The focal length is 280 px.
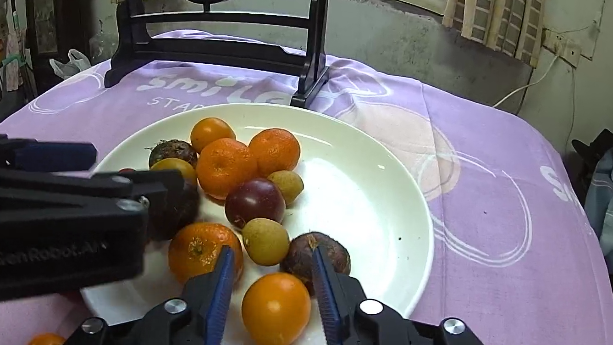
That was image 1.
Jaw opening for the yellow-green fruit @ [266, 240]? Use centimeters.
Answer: 2.5 centimetres.
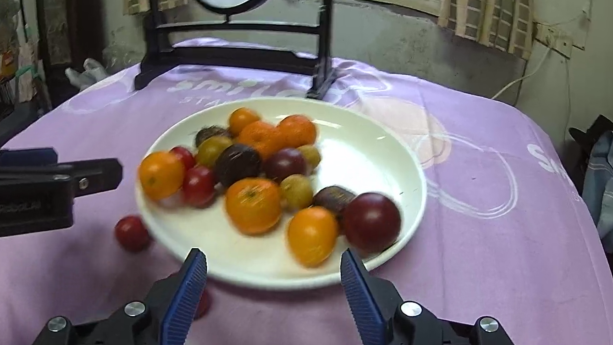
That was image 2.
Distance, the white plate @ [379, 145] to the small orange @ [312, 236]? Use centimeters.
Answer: 15.7 centimetres.
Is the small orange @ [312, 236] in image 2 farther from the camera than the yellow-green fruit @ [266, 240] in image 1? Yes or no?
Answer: Yes.
